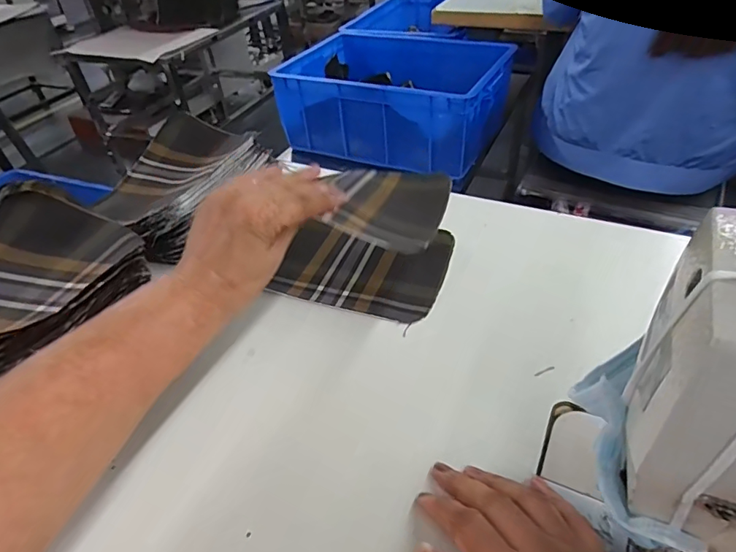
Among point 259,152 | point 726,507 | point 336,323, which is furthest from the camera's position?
point 259,152

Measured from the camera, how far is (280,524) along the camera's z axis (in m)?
0.31

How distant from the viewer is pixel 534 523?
0.26 m

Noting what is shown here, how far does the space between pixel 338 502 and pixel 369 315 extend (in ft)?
0.55

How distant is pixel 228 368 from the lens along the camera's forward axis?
407mm

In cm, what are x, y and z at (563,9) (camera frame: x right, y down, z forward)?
(43.2, -59.1, 106.7)

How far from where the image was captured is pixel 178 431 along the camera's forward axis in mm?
365

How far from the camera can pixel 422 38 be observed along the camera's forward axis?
135.4cm

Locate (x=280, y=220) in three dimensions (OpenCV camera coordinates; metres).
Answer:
(-0.061, -0.039, 0.337)

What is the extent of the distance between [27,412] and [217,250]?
0.461ft

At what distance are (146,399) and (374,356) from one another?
0.584 ft

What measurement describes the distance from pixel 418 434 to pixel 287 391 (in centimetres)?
11.1

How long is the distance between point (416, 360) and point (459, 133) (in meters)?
0.76

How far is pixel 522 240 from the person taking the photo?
48.9 cm

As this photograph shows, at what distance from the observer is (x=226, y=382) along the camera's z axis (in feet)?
1.30

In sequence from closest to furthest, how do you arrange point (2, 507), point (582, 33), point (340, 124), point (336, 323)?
1. point (2, 507)
2. point (336, 323)
3. point (582, 33)
4. point (340, 124)

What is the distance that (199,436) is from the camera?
36.1 centimetres

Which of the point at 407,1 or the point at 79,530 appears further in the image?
the point at 407,1

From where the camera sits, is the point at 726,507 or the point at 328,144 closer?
the point at 726,507

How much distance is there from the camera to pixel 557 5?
1.06m

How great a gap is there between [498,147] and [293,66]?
2.629 feet

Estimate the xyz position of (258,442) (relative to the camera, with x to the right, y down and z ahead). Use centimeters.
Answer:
(-8.0, 12.2, 35.5)

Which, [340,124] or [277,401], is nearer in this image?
[277,401]
